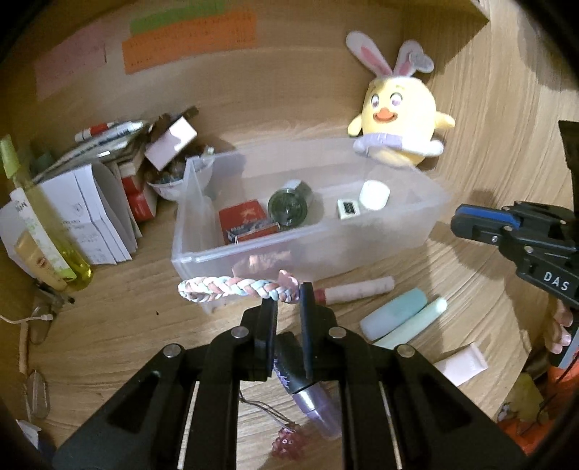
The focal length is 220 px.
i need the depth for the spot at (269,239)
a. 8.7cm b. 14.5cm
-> b.
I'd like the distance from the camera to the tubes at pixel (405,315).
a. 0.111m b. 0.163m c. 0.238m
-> b.
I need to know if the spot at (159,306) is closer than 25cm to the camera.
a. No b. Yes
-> b.
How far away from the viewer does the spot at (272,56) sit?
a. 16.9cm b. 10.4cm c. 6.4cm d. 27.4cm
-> d.
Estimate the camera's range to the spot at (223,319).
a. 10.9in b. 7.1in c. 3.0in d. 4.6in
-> b.
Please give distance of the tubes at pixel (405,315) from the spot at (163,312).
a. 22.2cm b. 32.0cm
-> a.
